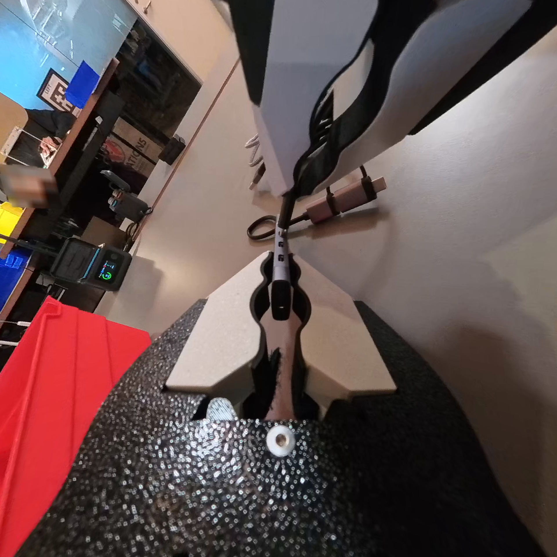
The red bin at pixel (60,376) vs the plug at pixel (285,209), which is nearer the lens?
Pretty sure it's the plug.
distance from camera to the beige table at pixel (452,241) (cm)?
It's 12.5 cm away.
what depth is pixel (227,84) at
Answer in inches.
It's 18.6 in away.
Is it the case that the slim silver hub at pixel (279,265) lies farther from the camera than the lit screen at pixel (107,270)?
no
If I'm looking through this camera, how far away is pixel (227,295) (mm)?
97 mm from the camera.
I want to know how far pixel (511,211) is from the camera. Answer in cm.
I'd say 11.3 cm.
